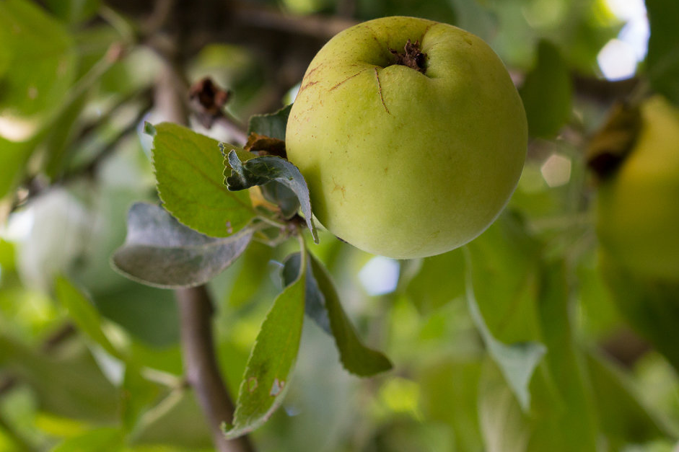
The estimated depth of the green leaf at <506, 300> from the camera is 311 mm.
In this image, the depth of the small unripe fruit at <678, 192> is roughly 332 mm.
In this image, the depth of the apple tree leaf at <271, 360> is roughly 237 mm.
